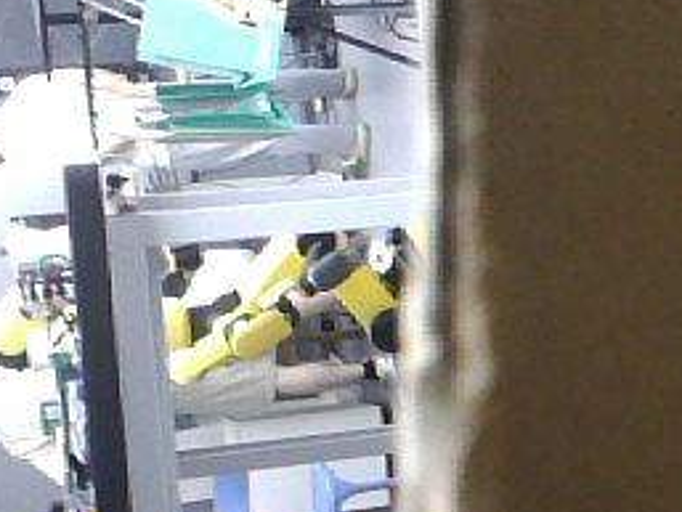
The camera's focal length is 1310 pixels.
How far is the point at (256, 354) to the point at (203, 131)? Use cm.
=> around 59.3 centimetres
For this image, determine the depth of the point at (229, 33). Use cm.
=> around 324.8 centimetres
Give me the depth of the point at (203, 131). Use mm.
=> around 3384 millimetres
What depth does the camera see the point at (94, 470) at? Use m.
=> around 1.840 metres
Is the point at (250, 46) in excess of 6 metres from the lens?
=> no
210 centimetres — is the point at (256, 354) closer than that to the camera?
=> no
